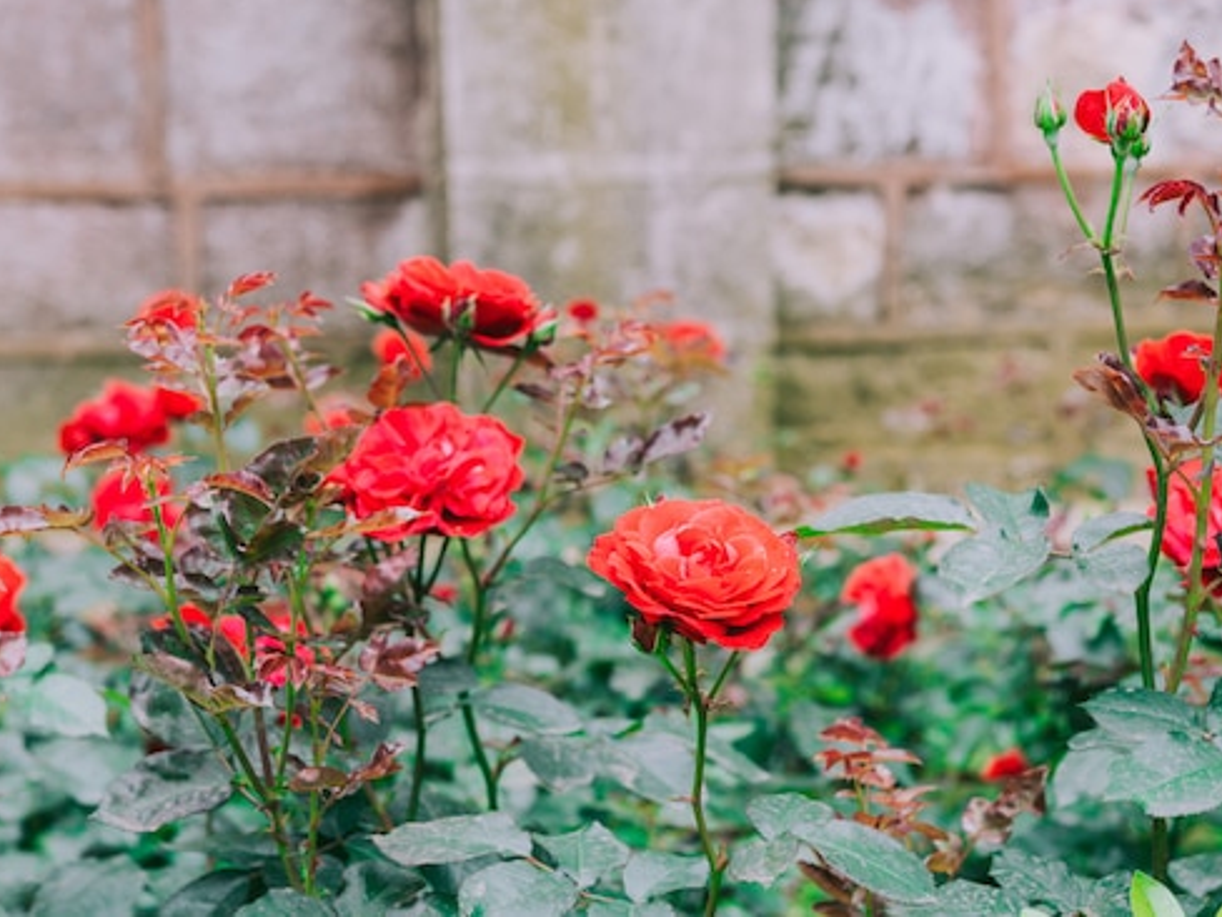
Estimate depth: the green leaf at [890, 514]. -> The camera is 87.9 centimeters from the green leaf at [890, 514].
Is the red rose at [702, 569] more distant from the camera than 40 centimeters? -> Yes
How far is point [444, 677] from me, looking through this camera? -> 92.5 centimeters.
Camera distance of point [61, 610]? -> It's about 119.8 centimeters away.
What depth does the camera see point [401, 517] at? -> About 86.0 centimeters from the camera.
